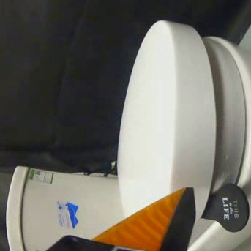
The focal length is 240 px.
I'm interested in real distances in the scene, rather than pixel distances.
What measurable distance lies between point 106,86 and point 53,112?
0.322 m

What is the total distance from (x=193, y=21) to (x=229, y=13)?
0.574 feet

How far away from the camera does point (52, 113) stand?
1201 millimetres

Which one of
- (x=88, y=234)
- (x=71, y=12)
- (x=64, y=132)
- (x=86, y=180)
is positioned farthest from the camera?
(x=64, y=132)

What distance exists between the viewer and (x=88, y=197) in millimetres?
588

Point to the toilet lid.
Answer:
[165,116]

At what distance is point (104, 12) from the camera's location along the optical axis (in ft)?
2.797

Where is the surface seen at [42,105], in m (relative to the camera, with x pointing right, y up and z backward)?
(-0.430, 0.092, -1.153)

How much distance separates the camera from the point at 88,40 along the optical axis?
0.938 metres

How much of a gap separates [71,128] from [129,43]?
60.4 centimetres

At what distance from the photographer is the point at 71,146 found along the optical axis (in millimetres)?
1397

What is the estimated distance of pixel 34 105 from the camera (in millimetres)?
1146

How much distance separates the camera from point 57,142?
1358 millimetres

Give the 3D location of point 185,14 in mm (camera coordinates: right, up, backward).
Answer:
(217, 531, -884)

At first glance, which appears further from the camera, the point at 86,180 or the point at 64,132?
the point at 64,132

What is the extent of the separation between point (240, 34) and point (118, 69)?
1.990 ft

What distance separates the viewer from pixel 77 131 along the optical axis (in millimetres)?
1319
